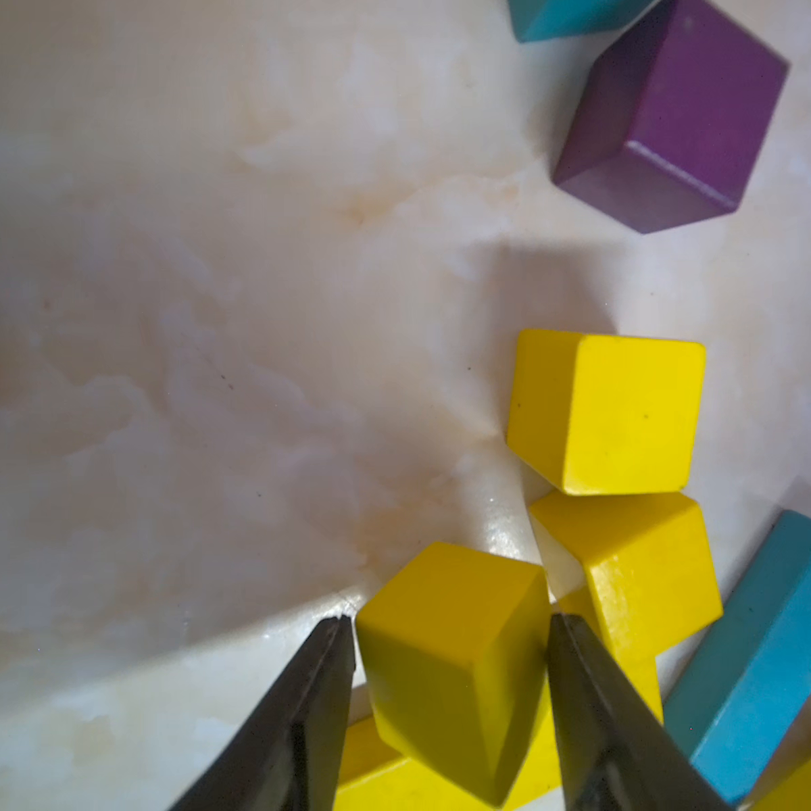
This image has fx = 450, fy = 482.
[request] Is the yellow cube at column 604, row 392 closer to the image's left edge than to its right edge?
[reply] no
[request] If we cropped this photo down to only its right half, would the yellow cube at column 604, row 392 still be in it?
[reply] yes
